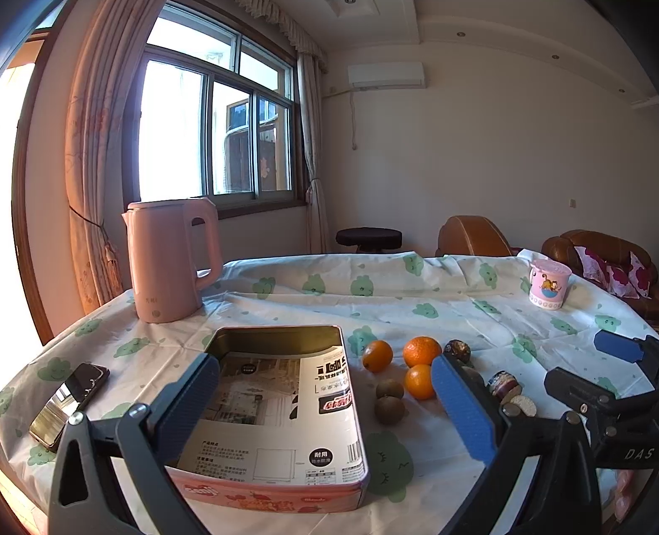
(1) Less than 0.7 m between the lens and point column 244, row 134? (Y/N)
Solution: N.
(2) Less than 1 m between the lens and point column 285, row 248? (Y/N)
Solution: N.
(3) Less than 5 m between the lens and point column 411, row 137? (Y/N)
Solution: Y.
(4) Less than 6 m between the lens and point column 341, row 172? (Y/N)
Solution: Y.
(5) Less than 2 m between the lens and point column 176, row 102? (Y/N)
Solution: Y.
